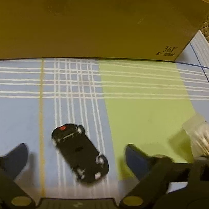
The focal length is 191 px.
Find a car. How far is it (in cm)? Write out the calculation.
Position in the image: (79, 153)
Endpoints: (65, 162), (93, 144)
Apparent span = √((93 − 65)² + (162 − 144)²) = 33 px
Physical span ≈ 3.1 cm
Depth = focal length × physical span / apparent span = 191 × 3.1 / 33 = 17.9 cm
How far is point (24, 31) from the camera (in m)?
0.194
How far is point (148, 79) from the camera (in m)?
0.262
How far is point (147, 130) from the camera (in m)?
0.219
